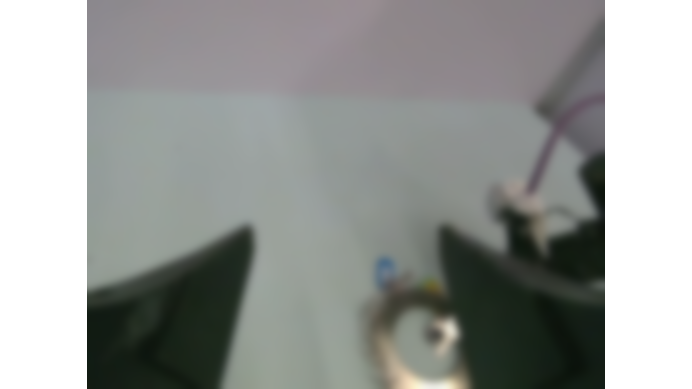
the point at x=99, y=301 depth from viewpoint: 2.5 inches
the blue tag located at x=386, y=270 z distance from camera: 17.5 inches
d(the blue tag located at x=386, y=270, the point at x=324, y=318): 4.4 inches
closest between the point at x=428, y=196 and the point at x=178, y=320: the point at x=178, y=320
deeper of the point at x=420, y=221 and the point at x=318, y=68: the point at x=318, y=68
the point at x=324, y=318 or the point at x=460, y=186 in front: the point at x=324, y=318
